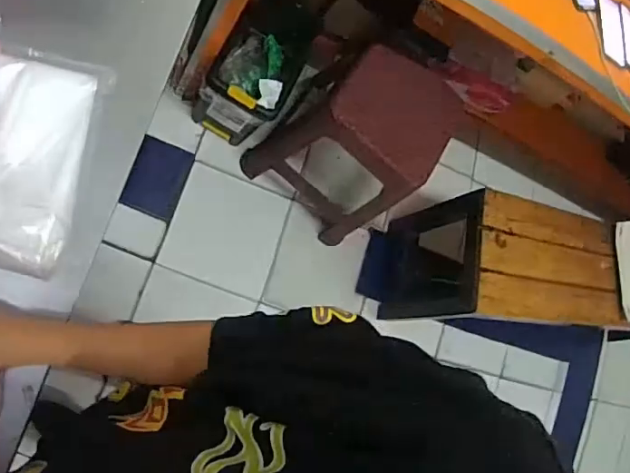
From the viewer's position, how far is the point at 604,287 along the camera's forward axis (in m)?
1.386

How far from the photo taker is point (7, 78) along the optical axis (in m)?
0.501

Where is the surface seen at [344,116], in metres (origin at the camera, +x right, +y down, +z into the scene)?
(0.063, -0.242, 1.139)

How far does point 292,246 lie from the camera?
5.145 feet

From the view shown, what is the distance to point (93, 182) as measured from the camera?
0.556 meters

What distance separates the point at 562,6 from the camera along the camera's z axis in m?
0.938

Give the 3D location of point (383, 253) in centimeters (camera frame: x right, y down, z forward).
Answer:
(19.5, 5.1, 159.3)

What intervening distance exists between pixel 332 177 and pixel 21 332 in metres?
1.271

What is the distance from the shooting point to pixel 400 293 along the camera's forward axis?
1.572 metres

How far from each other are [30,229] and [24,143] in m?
0.089

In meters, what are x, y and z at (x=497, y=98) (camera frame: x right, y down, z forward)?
(0.508, -0.341, 1.431)

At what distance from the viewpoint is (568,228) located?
1.366 m

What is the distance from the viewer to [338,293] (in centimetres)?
158.8

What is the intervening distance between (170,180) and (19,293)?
937 mm

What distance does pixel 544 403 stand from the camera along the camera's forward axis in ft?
6.035
